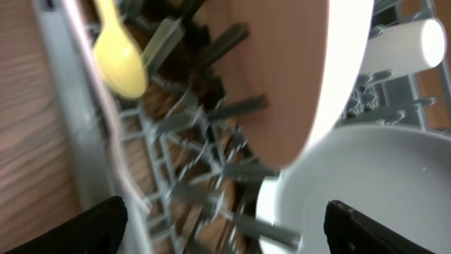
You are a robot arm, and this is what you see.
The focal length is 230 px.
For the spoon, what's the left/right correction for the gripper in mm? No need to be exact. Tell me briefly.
Something like 75 millimetres to the left.
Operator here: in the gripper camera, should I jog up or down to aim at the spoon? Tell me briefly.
Looks like up.
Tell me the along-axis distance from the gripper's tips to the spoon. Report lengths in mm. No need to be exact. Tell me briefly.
The spoon: 94 millimetres.
